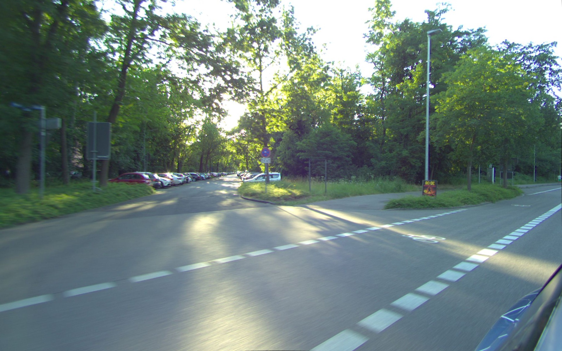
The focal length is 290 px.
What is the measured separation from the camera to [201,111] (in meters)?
62.7

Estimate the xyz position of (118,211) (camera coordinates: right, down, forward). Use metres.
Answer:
(-6.47, 1.54, 11.86)

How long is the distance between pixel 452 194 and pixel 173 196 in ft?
55.7

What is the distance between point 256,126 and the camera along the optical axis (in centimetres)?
2342

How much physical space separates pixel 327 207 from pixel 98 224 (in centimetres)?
929

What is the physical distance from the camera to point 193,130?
201 ft

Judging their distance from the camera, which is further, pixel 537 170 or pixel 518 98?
pixel 537 170

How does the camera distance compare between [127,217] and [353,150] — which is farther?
[353,150]

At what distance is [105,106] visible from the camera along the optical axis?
19.7m

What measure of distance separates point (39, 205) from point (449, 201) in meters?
17.0

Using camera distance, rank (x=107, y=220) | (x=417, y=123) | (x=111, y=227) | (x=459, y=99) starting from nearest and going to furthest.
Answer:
(x=111, y=227)
(x=107, y=220)
(x=459, y=99)
(x=417, y=123)

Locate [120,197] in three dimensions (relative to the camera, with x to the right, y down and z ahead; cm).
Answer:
(-913, 143, 1692)

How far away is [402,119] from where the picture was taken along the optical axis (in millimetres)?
33639

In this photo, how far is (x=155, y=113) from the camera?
46.3 meters

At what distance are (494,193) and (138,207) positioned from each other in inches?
765

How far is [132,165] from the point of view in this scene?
39167mm

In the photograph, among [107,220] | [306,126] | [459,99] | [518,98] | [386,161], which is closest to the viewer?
[107,220]

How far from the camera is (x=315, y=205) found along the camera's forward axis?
48.2 ft

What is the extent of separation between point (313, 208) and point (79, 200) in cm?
1063

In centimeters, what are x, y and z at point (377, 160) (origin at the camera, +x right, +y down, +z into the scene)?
(982, -114, 2849)

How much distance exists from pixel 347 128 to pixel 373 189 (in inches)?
675

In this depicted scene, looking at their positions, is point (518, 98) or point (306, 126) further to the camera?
point (306, 126)

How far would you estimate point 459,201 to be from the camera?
1450 cm
